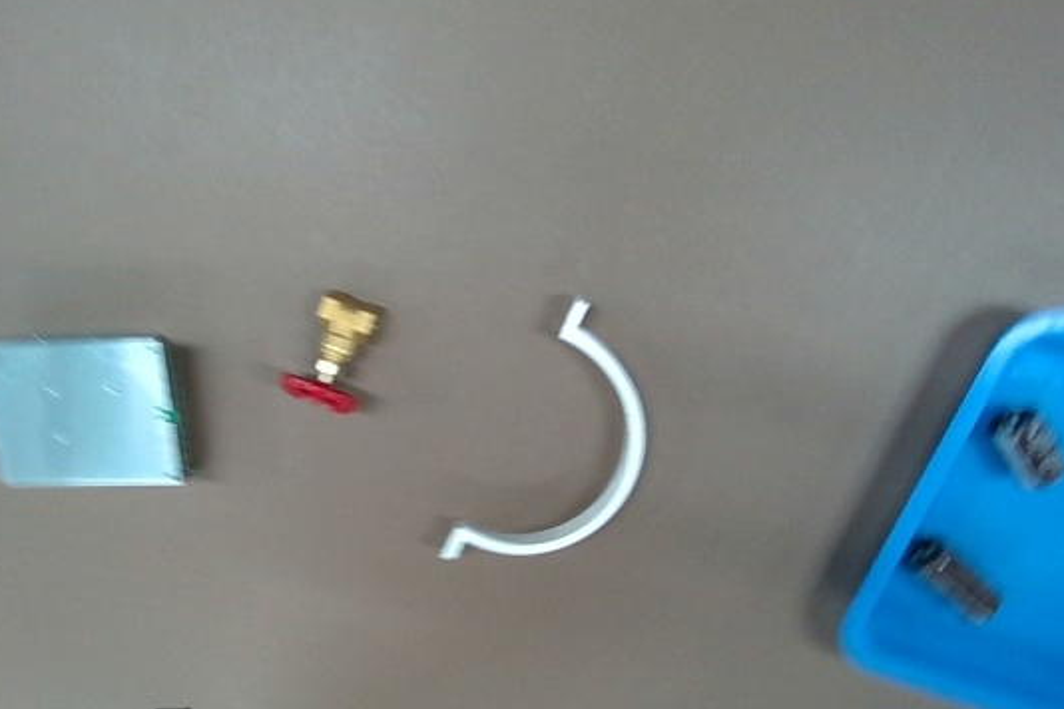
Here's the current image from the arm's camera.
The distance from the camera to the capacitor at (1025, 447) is 48.8 centimeters.
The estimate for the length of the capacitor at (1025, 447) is 5.7 centimeters.
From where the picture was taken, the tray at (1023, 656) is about 55.9 centimeters away.
